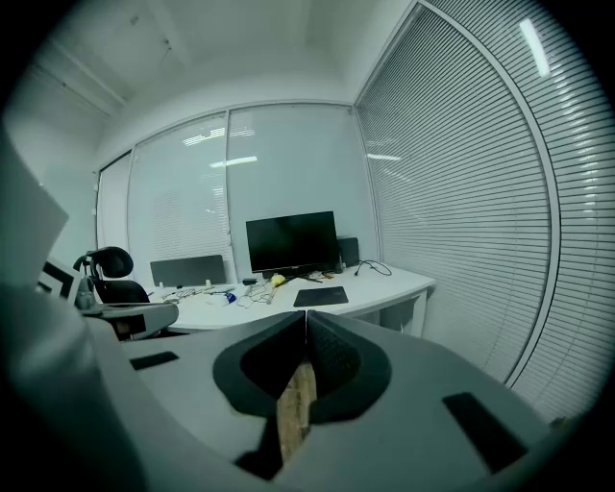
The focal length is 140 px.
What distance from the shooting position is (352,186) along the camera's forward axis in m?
1.208

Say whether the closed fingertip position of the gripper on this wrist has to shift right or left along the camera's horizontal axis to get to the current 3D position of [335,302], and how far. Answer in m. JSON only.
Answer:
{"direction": "right", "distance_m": 0.136}

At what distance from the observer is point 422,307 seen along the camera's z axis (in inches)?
28.03

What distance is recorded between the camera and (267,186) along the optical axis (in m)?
1.104

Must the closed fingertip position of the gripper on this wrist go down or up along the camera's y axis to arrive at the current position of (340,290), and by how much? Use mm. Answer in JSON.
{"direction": "down", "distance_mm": 205}

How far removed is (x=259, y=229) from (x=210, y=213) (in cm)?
50.0

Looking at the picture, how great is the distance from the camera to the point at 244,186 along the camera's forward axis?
3.535 feet

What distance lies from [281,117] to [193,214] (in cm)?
118.4

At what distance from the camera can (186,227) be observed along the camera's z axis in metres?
1.020

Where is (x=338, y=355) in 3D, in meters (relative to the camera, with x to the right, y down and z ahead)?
(0.017, 0.061, 0.068)

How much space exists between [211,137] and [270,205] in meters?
0.892

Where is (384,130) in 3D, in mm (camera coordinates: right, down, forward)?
(617, -926, 913)

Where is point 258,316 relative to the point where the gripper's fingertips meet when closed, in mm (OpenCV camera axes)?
(-215, 264, 469)

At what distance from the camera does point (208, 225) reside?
1.040 m

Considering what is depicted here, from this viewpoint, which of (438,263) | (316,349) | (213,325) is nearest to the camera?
(316,349)

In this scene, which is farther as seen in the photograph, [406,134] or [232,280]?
[232,280]

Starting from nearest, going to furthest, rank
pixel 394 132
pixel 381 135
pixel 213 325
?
pixel 213 325, pixel 394 132, pixel 381 135

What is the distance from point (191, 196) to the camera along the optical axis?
3.323 ft

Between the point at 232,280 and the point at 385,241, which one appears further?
the point at 385,241

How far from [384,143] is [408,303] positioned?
125.6 centimetres

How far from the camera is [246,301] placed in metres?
0.730

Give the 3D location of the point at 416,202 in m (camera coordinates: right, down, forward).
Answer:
(0.709, -0.276, 0.804)

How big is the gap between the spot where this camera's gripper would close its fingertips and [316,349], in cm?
3.1

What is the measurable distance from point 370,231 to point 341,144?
0.857m

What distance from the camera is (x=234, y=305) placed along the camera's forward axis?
689mm

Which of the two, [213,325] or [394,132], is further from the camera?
[394,132]

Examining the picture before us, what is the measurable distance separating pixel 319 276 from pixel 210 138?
1545mm
